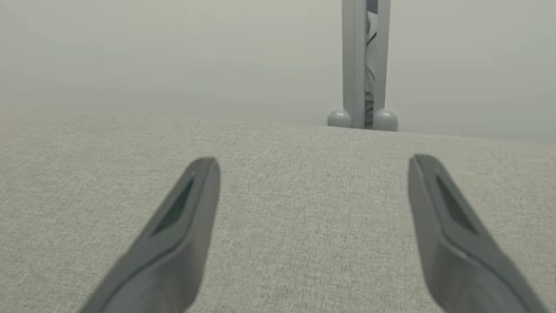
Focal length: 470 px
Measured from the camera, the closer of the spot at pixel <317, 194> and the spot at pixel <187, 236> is the spot at pixel <187, 236>.
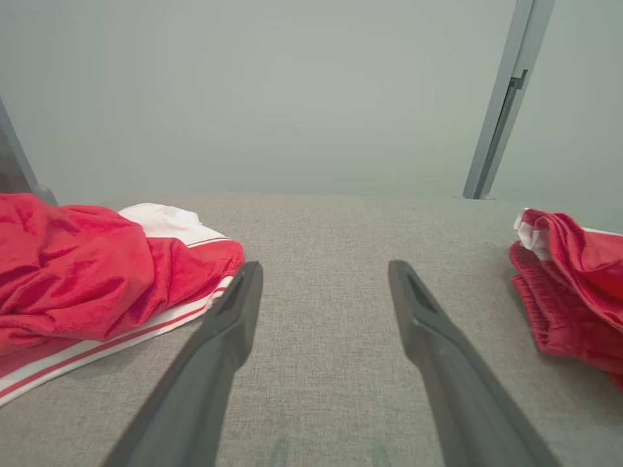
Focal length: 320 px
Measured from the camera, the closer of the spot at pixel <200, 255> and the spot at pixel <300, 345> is the spot at pixel <300, 345>.
